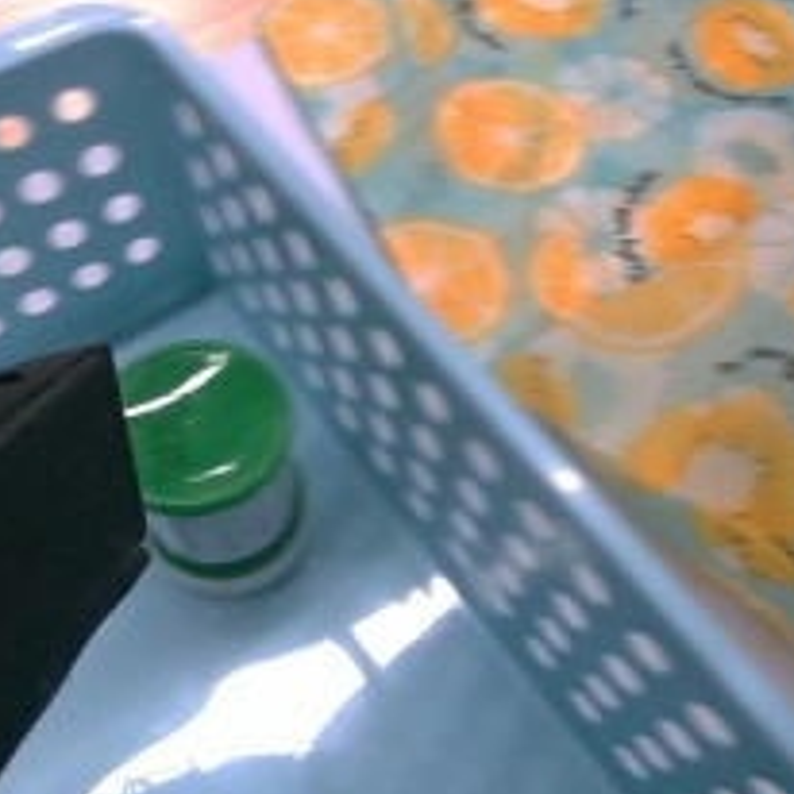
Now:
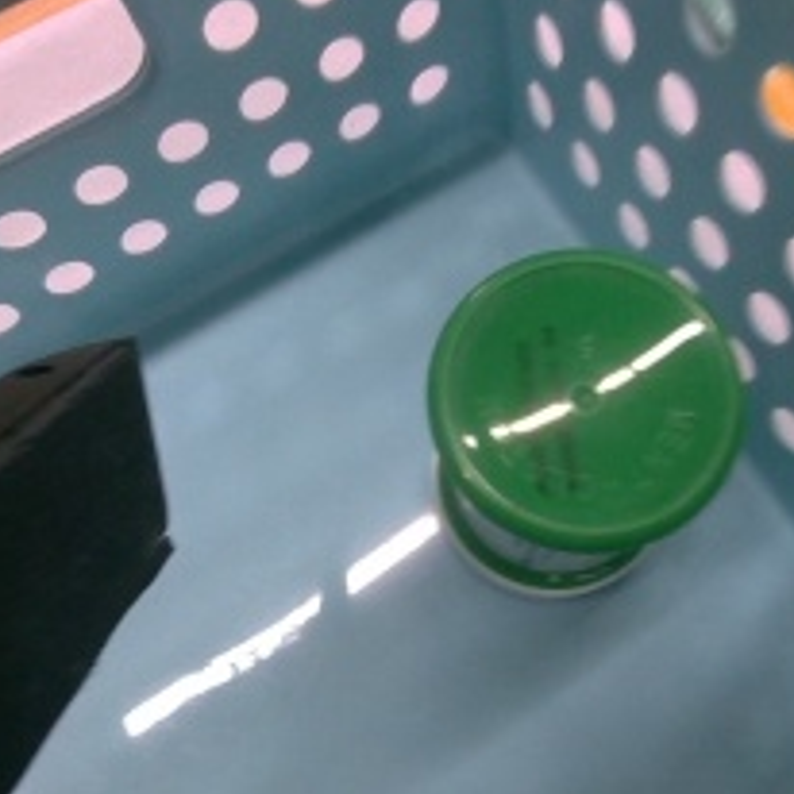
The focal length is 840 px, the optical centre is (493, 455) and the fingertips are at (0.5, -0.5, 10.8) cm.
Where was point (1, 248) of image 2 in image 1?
out of view
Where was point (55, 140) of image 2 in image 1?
out of view
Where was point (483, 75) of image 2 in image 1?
[185, 243]
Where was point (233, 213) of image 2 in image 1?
out of view
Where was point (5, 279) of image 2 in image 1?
out of view
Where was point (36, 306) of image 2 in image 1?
out of view
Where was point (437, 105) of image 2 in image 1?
[153, 264]
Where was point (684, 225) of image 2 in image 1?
[319, 332]
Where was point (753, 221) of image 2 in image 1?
[356, 324]
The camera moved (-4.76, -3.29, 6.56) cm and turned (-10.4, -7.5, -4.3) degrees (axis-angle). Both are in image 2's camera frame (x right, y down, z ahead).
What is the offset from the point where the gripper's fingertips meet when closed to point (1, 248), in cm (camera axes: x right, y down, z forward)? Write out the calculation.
Match in image 1: out of view, so can't triangulate
Depth ≈ 13.3 cm
Right of the camera = (x - centre x) × depth / focal length = (1 - 493) × 13.3 / 840 = -7.8 cm
Down from the camera = (y - centre y) × depth / focal length = (248 - 455) × 13.3 / 840 = -3.3 cm
Offset = (right, down, depth) - fingertips = (-7.8, -3.3, 13.3) - (0.5, -0.5, 10.8) = (-8.3, -2.8, 2.5) cm
Between the fingers? no
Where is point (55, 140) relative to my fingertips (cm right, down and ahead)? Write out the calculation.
Match in image 1: out of view, so can't triangulate
Depth ≈ 12.4 cm
Right of the camera = (x - centre x) × depth / focal length = (55 - 493) × 12.4 / 840 = -6.5 cm
Down from the camera = (y - centre y) × depth / focal length = (140 - 455) × 12.4 / 840 = -4.7 cm
Offset = (right, down, depth) - fingertips = (-6.5, -4.7, 12.4) - (0.5, -0.5, 10.8) = (-7.0, -4.2, 1.6) cm
Between the fingers? no
